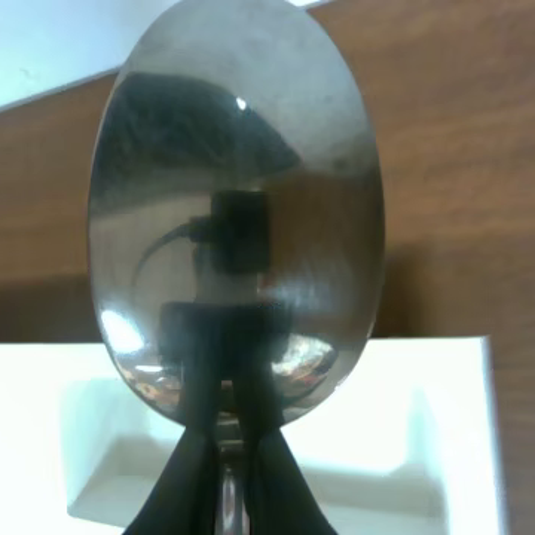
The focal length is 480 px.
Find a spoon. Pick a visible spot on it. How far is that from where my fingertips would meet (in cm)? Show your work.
Where the fingertips would meet: pixel (227, 442), depth ≈ 9.5 cm
Spoon: pixel (238, 217), depth ≈ 7.7 cm
Ahead = object depth − fingertip depth = 7.7 − 9.5 = -1.8 cm
Right of the fingertips ≈ 0.2 cm
Down from the fingertips ≈ -4.2 cm
Total distance = √(ahead² + right² + down²) = √((-1.8)² + 0.2² + (-4.2)²) = 4.6 cm
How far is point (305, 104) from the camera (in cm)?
7.7
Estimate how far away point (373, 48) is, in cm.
27.3
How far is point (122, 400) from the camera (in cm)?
35.8
